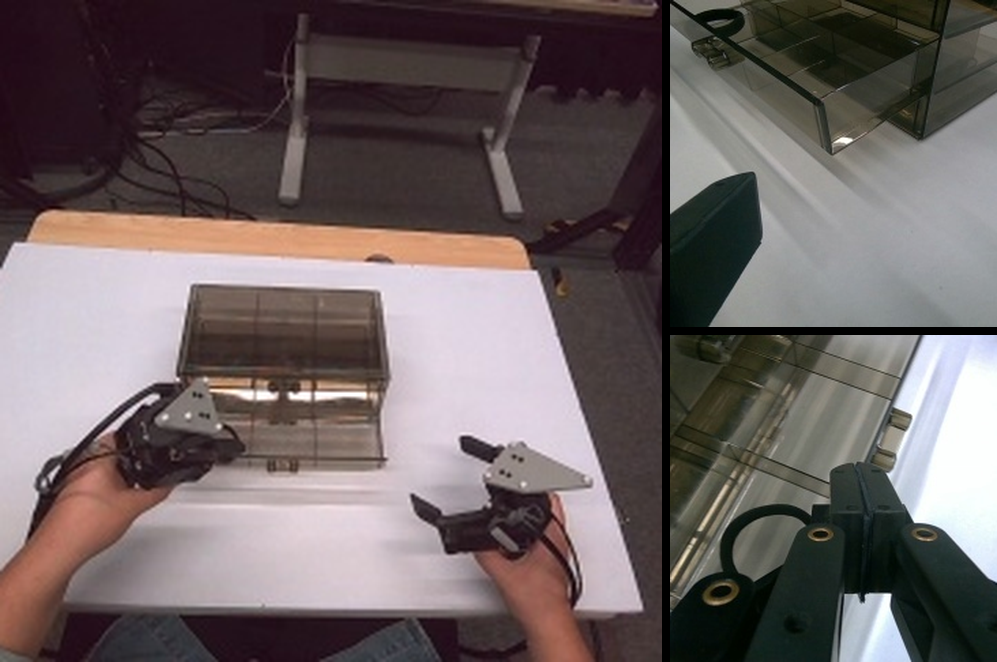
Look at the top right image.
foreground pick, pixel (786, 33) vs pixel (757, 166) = Pixel (757, 166).
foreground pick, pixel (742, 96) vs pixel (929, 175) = Pixel (929, 175).
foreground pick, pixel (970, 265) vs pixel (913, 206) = Pixel (970, 265).
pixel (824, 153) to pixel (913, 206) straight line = 67 mm.
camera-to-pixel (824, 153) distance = 194 mm.
